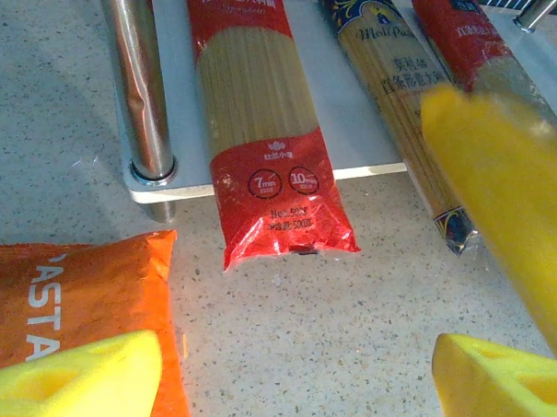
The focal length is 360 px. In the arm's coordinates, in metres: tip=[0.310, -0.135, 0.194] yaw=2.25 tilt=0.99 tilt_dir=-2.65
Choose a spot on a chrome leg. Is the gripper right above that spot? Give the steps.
Chrome leg: pixel (139, 92)
Where the gripper would land: (225, 388)
Error right in the image ≈ -0.066 m
Error up in the image ≈ 0.117 m
Image right, in the arm's axes = (cos(yaw), sin(yaw)) = (cos(2.25), sin(2.25)) = (-0.628, 0.778)
Image up, in the arm's axes = (-sin(yaw), cos(yaw)) = (-0.778, -0.628)
Move = error right × image right + error up × image up = -0.066 × (-0.628, 0.778) + 0.117 × (-0.778, -0.628) = (-0.050, -0.125) m
Goal = tip + move = (0.310, -0.135) + (-0.050, -0.125) = (0.260, -0.260) m
Distance to move = √((-0.050)² + (-0.125)²) = 0.135 m
Lined up (within 0.02 m)? 0.135 ≥ 0.02, so no
